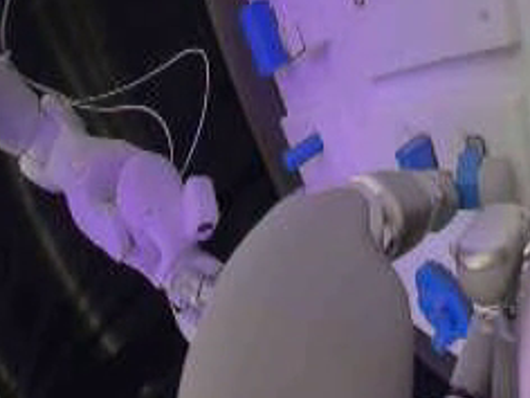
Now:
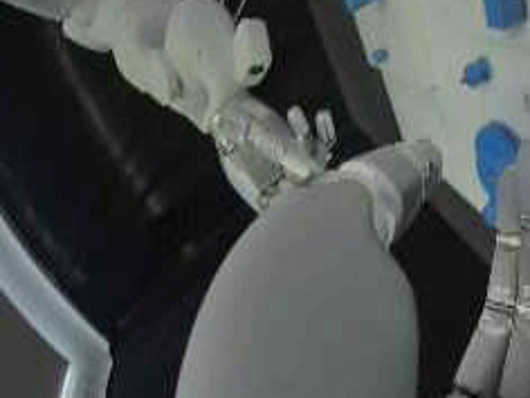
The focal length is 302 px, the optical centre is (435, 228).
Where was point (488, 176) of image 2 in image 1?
[430, 312]
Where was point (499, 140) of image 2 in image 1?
[437, 278]
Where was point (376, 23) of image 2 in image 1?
[316, 178]
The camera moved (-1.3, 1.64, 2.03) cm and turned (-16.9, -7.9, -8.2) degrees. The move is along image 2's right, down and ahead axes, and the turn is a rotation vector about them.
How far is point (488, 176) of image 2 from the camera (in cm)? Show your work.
Match in image 1: (430, 312)
Lens distortion: too large to triangulate
Estimated depth ≈ 22.3 cm
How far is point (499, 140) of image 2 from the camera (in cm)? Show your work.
Match in image 1: (437, 278)
Lens distortion: too large to triangulate
Estimated depth ≈ 19.9 cm
